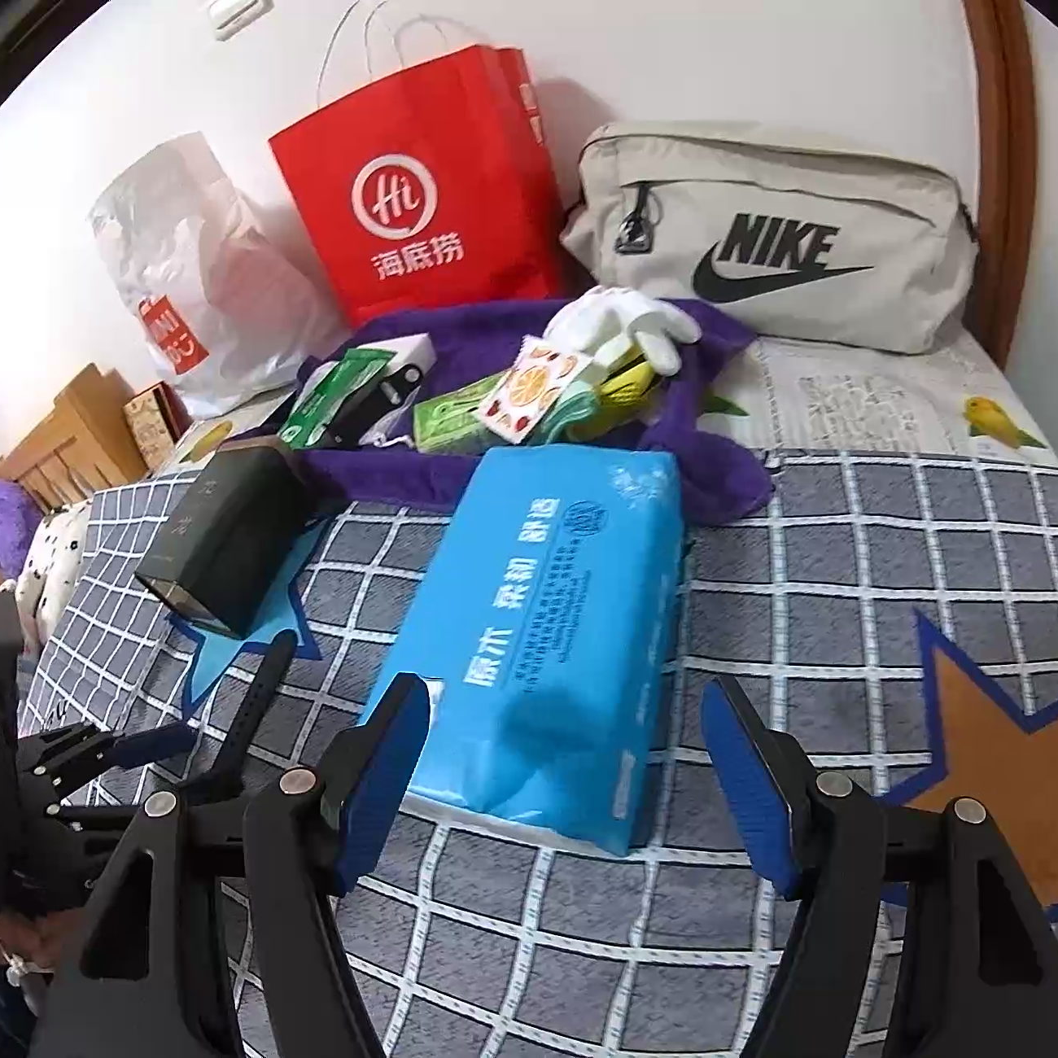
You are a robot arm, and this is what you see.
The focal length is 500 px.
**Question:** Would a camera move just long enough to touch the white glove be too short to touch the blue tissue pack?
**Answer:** no

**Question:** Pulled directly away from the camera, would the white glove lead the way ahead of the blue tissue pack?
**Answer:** yes

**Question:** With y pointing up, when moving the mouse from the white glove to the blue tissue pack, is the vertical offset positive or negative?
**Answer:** negative

